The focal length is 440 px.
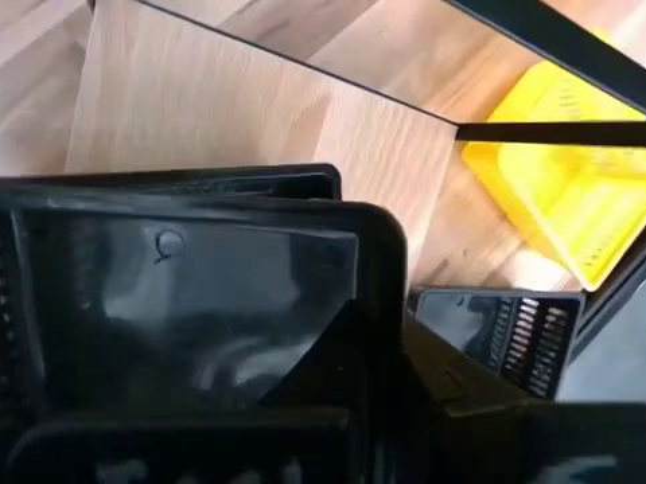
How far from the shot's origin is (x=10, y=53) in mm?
214

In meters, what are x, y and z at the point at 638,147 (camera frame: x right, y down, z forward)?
(0.124, -0.037, 0.168)

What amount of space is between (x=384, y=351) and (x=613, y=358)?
251.0 cm

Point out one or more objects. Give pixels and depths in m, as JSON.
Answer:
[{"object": "yellow basket", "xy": [578, 175], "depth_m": 0.382}]

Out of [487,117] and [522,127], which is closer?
[522,127]

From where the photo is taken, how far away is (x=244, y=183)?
0.175 m

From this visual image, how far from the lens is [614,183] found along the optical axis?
383 millimetres

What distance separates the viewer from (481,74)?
31.9 cm

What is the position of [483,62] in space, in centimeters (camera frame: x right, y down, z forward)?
(11.8, -13.1, 31.7)

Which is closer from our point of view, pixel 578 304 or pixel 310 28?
pixel 310 28

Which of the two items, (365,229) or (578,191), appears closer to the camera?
(365,229)

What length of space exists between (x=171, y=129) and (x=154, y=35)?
0.041 m

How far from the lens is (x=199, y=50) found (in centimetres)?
20.4

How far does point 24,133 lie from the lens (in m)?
0.224

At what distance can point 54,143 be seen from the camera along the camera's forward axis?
229 millimetres

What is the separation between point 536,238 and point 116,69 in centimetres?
31.2

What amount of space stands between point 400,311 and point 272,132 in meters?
0.162

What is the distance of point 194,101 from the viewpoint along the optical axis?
0.209 meters
